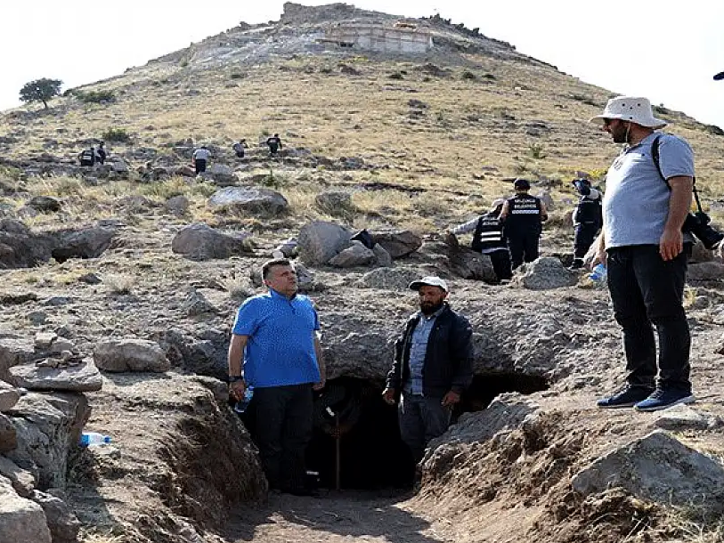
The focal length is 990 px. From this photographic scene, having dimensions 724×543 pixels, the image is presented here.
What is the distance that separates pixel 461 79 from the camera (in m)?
55.3

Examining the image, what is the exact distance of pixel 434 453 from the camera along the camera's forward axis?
690 cm

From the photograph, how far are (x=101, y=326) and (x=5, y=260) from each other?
5.91 meters

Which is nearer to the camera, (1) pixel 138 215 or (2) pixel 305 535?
(2) pixel 305 535

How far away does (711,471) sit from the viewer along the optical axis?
3.97 m

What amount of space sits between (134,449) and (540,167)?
2741 cm

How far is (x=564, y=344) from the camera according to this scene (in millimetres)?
7768

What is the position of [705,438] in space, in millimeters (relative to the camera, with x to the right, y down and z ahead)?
(1539, 748, 4412)

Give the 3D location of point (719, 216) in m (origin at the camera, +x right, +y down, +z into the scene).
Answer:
(7.10, -1.09, 19.55)

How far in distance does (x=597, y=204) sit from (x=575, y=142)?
2797 centimetres

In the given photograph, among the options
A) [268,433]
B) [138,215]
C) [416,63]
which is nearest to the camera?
[268,433]

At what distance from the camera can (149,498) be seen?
4661mm

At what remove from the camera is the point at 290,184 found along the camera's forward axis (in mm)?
21703

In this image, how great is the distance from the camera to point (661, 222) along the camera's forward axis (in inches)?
196

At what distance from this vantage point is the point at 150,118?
4186 cm

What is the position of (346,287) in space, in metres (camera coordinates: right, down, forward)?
(-0.15, 0.17, 9.93)

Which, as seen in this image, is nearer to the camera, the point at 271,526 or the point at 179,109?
the point at 271,526

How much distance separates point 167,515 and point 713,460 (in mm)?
2445

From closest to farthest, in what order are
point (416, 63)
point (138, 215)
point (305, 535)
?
point (305, 535), point (138, 215), point (416, 63)

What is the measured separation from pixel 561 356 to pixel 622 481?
3.48 meters

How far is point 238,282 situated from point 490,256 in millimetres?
4012

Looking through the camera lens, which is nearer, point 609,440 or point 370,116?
point 609,440

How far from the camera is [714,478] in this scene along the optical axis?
3.94 meters
